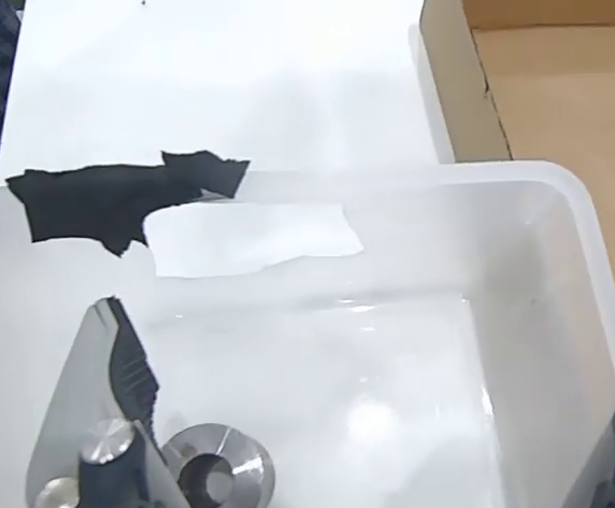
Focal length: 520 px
Q1. Tell me which of the spot at pixel (347, 266) and the spot at pixel (20, 168) is more distant from the lens.
A1. The spot at pixel (20, 168)

Q2. What's the range from the camera to the spot at pixel (601, 87), in m?
A2. 0.298 metres

Q3. If you measured straight from the spot at pixel (20, 168) to the spot at pixel (347, 266) with a ruler, what would you get, in m?
A3. 0.180 metres

